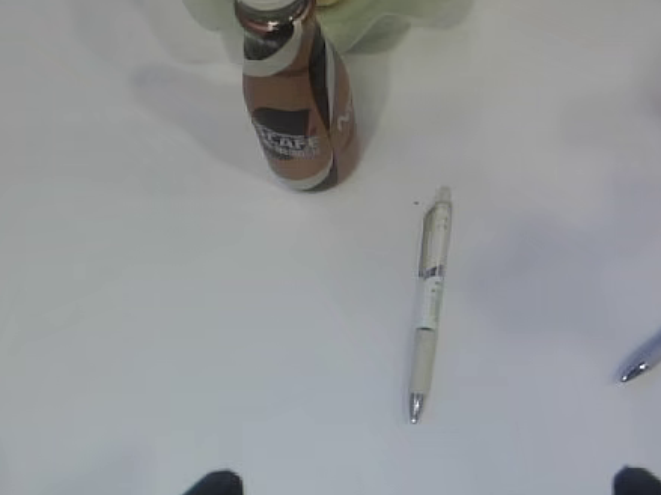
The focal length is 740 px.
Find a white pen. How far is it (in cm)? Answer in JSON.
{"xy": [435, 235], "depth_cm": 44.3}
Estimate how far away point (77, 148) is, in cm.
47.1
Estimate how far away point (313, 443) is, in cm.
41.2
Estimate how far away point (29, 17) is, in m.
0.50
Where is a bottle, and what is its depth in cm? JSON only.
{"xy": [298, 100], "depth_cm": 37.5}
